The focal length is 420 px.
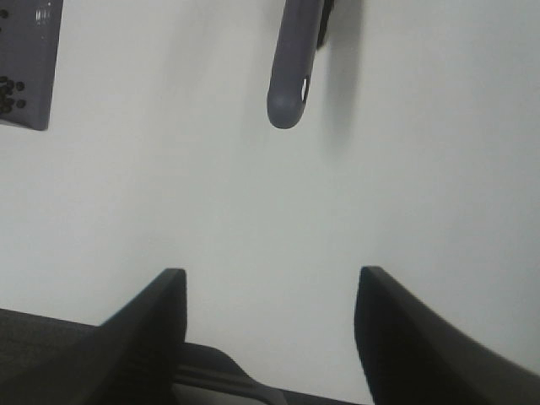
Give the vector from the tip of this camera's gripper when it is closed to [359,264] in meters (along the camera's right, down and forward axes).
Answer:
(0.085, 0.042, 0.284)

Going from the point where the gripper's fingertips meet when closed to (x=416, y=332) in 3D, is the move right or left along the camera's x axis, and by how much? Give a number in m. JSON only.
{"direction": "right", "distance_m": 0.029}

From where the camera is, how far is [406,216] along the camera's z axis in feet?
1.33

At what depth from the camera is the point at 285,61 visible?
0.990 feet

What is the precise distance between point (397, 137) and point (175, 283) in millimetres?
357

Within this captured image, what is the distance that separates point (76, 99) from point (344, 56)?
0.30m

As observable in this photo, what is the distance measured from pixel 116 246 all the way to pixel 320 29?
0.31 m

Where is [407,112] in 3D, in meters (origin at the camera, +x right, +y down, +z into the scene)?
(0.136, -0.075, 0.422)

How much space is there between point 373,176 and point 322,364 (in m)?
0.18

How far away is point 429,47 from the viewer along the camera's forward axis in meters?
0.43

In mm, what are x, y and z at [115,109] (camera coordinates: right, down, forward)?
(-170, -86, 466)

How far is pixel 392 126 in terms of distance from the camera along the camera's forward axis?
1.383ft

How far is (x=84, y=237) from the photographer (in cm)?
44.7

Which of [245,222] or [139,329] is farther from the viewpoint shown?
[245,222]

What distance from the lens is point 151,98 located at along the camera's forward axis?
1.517 feet

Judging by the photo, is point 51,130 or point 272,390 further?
point 51,130

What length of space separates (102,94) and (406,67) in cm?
32.6

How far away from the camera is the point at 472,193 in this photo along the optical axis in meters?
0.40

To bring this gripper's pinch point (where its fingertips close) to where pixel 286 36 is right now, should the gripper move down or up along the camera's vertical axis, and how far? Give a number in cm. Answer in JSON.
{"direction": "up", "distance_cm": 14.1}

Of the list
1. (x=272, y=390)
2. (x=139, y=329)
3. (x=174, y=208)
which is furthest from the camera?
(x=174, y=208)

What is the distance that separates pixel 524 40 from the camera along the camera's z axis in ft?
1.37

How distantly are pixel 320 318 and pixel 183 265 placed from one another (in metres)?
0.14

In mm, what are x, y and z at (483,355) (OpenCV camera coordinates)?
(38, 30, 76)

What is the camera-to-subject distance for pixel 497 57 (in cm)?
41.8

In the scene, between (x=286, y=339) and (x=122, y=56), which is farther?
(x=122, y=56)

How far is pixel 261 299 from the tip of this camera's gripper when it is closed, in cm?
30.1

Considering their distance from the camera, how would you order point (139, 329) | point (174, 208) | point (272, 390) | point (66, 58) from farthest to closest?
point (66, 58) > point (174, 208) > point (272, 390) > point (139, 329)
